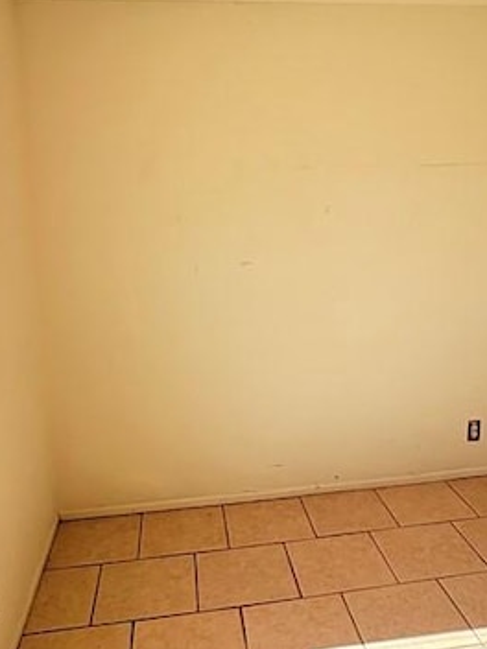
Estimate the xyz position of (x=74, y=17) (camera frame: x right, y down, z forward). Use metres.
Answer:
(-0.73, -1.36, 2.62)

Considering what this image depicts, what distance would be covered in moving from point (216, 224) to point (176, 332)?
0.56 meters

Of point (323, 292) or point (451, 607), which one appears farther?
point (323, 292)

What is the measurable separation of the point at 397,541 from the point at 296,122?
1.96 m

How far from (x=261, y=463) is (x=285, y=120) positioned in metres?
1.69

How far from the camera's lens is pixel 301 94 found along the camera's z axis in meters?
2.78

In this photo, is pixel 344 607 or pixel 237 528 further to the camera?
pixel 237 528

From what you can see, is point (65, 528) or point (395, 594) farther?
point (65, 528)

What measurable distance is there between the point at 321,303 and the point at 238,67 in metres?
1.18

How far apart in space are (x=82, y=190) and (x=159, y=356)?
0.85 metres

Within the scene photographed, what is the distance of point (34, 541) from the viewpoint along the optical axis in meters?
2.60

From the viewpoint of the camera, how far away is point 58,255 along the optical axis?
2841 mm

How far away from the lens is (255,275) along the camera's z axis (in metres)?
2.95

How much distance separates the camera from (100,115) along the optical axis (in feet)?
8.91

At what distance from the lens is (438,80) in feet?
9.30

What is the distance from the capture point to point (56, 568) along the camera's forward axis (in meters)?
2.70

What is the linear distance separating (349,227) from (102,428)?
1.54 m

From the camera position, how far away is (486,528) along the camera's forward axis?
2836 mm

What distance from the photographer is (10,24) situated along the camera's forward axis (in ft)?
8.16

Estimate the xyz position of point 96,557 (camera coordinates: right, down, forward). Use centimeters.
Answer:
(-62, 98, 277)

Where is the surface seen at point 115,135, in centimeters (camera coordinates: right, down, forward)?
(-57, -87, 274)
